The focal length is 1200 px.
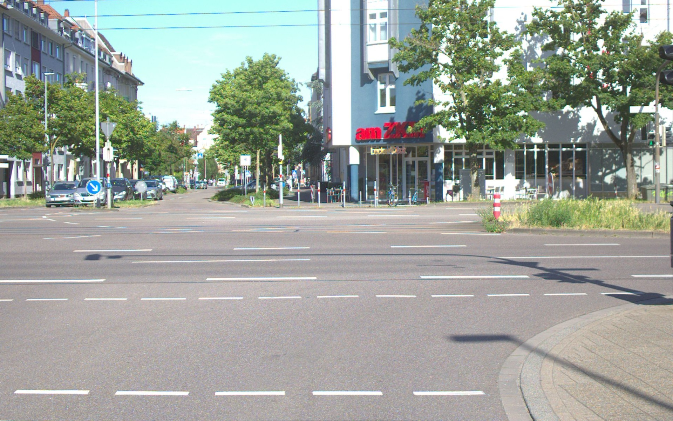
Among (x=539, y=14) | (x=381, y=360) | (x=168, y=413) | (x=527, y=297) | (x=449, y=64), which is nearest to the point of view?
(x=168, y=413)

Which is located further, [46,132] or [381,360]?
[46,132]

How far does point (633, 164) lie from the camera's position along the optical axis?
62.2m

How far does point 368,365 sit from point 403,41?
43205 mm

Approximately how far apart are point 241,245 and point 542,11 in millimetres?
41226

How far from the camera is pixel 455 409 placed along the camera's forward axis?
831 centimetres

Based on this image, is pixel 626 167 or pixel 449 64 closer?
pixel 449 64

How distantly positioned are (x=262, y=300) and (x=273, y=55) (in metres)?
63.5

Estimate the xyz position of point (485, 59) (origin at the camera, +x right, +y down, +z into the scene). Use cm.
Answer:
(644, -621, 5124)

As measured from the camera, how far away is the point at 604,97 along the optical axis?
5985 centimetres

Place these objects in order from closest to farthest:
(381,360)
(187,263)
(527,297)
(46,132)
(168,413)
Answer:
1. (168,413)
2. (381,360)
3. (527,297)
4. (187,263)
5. (46,132)

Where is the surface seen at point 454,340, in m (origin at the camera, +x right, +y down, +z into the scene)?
(1.13, 1.25, 11.31)

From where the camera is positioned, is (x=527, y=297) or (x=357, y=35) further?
(x=357, y=35)

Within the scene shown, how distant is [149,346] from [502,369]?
3222 mm

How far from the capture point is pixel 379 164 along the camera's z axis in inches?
2554

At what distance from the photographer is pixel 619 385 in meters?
8.81

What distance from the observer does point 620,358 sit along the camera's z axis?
10.1m

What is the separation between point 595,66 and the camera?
5483 cm

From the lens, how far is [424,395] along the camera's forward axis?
8.66m

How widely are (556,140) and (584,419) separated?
55.4 meters

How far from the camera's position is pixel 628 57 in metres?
53.0

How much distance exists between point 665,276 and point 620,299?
3.14m

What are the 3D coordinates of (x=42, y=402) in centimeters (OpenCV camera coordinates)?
(-202, 135, 831)
